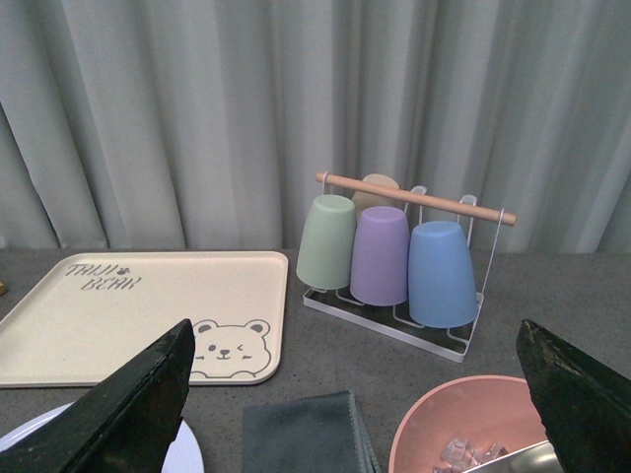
According to the wrist camera, the plate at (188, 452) sits relative to the claw's center line at twenty-seven centimetres down.
Relative to where the gripper currently aims, the grey cloth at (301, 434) lies two centimetres to the left and twenty-eight centimetres down.
In tool coordinates, the vertical delta from the gripper's pointing axis to the pink bowl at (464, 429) is twenty-four centimetres down.
The side of the gripper that the plate is on is the left.
To reach the pink bowl, the hand has to go right.
